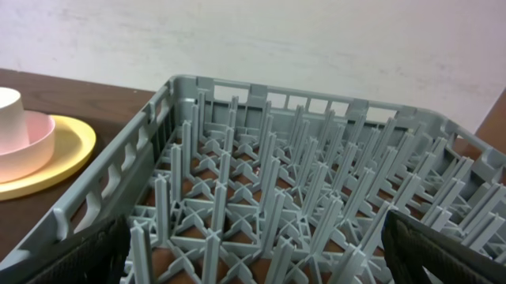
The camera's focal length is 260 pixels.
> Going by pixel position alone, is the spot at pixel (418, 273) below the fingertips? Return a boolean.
True.
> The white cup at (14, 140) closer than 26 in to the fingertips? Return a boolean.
True
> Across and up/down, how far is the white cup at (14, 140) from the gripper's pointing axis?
To center the white cup at (14, 140) on the tool axis, the gripper moves 27.6 cm left and 5.1 cm down.
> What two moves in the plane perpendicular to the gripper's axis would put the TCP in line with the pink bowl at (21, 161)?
The gripper should go 26.6 cm left and 7.3 cm down.
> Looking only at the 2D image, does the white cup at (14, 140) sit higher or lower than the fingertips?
The white cup at (14, 140) is higher in the 2D image.
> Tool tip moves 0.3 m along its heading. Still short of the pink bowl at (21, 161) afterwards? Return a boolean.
False
